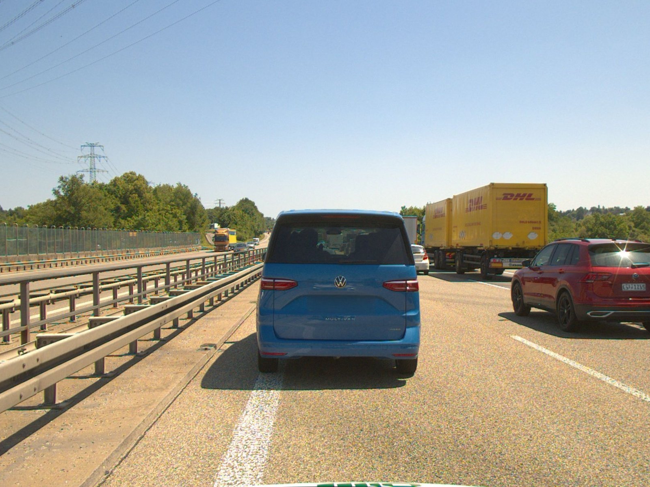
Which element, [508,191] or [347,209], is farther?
[508,191]

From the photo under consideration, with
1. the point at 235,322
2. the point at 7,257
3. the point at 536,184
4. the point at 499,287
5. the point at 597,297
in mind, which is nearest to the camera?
the point at 597,297

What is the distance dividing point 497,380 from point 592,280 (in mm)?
4639

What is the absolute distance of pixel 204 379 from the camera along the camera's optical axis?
734 cm

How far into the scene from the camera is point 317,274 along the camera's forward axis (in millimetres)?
7060

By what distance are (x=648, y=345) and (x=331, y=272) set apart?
19.2 ft

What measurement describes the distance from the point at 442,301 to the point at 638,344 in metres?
7.77

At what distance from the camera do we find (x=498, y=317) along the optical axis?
13.9 metres

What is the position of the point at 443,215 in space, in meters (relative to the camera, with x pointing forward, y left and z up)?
(38.39, -6.95, 1.58)

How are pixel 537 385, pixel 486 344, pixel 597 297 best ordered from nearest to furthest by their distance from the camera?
pixel 537 385
pixel 486 344
pixel 597 297

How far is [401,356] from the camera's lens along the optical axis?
7062 millimetres

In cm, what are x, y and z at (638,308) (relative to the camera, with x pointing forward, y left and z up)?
(1089, -523, -104)

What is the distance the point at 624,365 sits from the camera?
8.53 m

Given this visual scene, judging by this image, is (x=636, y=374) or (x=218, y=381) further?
(x=636, y=374)

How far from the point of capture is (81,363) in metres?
5.34

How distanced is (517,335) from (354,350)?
517 cm

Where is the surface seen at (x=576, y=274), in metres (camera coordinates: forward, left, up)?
(11.56, -4.45, -0.53)

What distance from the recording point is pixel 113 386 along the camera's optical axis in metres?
6.59

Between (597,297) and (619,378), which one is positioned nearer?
(619,378)

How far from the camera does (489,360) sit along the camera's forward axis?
8.70 metres

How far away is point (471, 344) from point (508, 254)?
20.9m

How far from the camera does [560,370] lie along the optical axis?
801 cm

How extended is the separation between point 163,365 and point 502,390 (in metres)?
3.83
